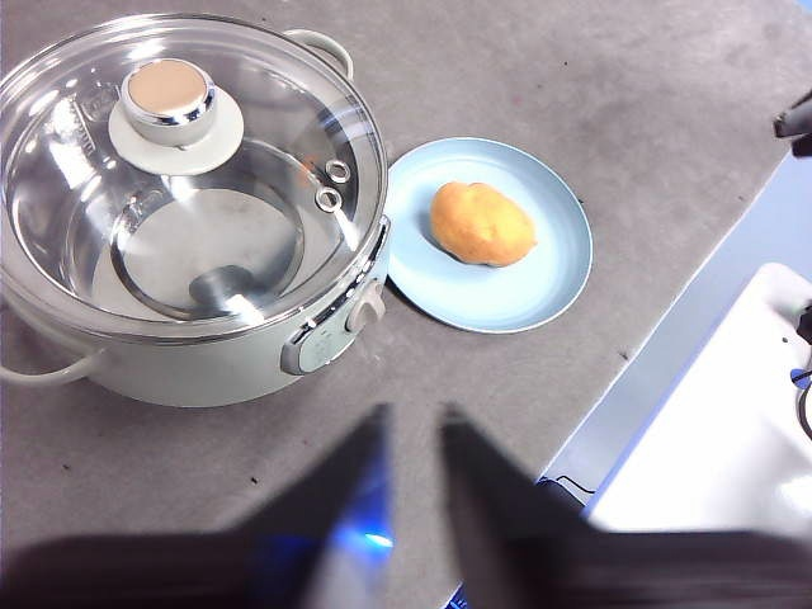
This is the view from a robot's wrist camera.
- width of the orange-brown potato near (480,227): 6.3 centimetres
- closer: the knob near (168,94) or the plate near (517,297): the knob
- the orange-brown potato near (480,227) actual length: 9.0 centimetres
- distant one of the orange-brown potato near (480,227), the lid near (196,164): the orange-brown potato
